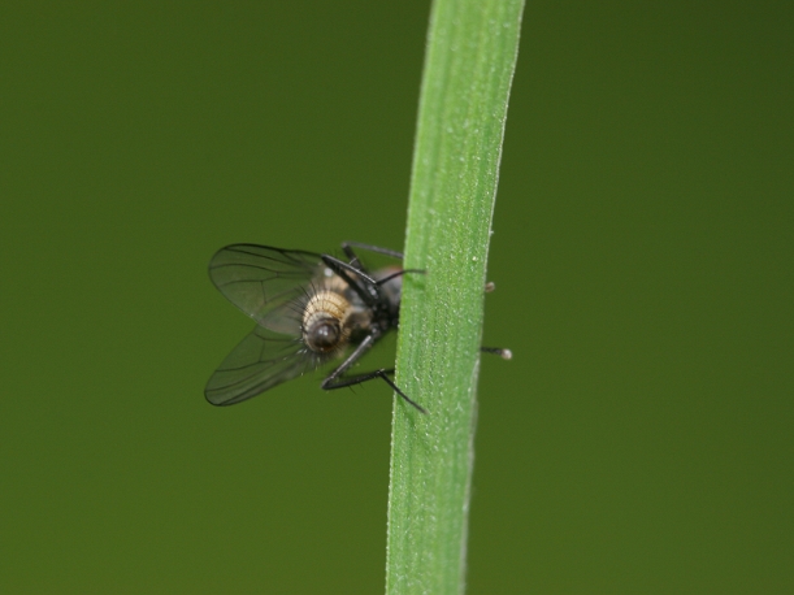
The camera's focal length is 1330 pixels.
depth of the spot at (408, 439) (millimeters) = 36
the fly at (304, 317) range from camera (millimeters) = 46
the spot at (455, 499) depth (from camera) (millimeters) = 36
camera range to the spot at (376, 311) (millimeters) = 47
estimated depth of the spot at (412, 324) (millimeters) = 35
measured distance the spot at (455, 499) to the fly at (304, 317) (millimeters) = 12
